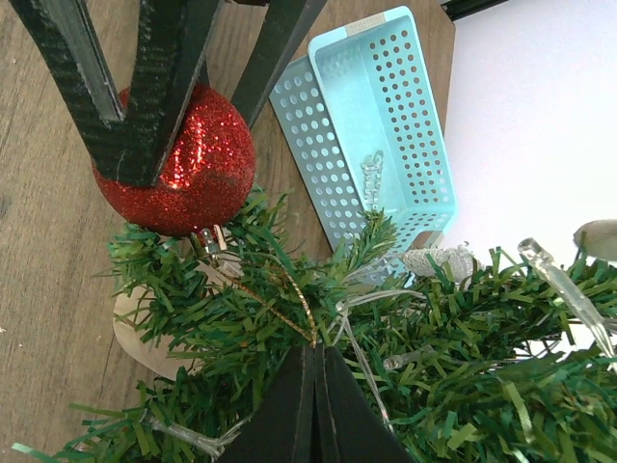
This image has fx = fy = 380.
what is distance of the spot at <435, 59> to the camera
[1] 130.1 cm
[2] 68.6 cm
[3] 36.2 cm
2
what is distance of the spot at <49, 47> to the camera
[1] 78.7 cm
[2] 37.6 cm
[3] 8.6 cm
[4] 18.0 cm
3
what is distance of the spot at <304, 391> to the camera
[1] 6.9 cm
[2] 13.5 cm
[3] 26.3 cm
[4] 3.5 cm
1
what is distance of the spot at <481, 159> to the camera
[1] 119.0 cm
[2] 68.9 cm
2
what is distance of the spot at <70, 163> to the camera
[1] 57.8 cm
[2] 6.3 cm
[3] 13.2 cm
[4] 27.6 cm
4
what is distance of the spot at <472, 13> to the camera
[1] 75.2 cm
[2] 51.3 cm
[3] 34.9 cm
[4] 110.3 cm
1
